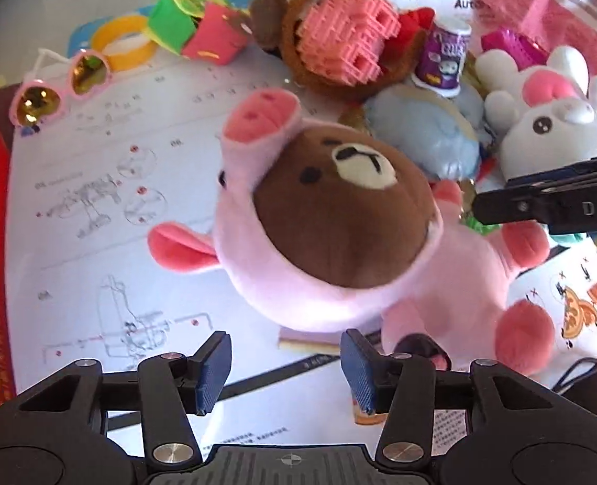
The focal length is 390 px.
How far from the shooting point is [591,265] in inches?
12.67

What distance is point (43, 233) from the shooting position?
10.82 inches

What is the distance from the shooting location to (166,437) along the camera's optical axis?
6.3 cm

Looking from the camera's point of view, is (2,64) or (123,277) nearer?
(123,277)

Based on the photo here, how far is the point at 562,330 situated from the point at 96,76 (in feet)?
1.717

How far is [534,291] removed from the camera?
0.301 meters

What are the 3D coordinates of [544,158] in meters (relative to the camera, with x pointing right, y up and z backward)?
(0.205, 0.069, -0.274)

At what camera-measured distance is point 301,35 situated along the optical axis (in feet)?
1.063

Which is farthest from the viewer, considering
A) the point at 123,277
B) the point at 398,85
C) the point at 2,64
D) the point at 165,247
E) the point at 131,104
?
the point at 2,64

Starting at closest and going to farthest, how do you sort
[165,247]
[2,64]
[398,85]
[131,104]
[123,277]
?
1. [165,247]
2. [123,277]
3. [398,85]
4. [131,104]
5. [2,64]

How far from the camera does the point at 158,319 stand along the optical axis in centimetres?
25.7

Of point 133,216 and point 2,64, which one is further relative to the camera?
point 2,64

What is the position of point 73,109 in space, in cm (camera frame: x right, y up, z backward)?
(-23.5, 14.0, -34.4)

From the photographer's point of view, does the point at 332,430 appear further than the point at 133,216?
No

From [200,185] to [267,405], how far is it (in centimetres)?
18.1

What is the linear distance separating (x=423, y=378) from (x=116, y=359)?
222 millimetres

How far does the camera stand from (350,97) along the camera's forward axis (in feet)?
1.098

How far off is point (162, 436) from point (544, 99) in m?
0.413

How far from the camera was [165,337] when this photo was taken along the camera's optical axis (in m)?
0.251

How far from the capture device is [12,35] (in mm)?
1189

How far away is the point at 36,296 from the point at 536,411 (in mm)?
310

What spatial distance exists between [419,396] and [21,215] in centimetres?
34.0

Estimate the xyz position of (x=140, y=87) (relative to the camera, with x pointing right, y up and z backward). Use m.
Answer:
(-0.165, 0.164, -0.366)
